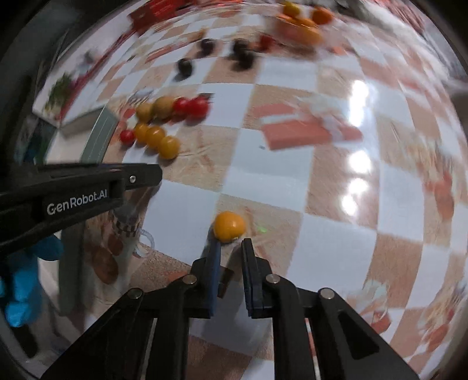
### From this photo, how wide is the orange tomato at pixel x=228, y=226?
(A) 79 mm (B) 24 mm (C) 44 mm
B

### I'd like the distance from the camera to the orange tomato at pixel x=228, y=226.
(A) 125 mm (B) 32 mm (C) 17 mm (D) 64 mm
A

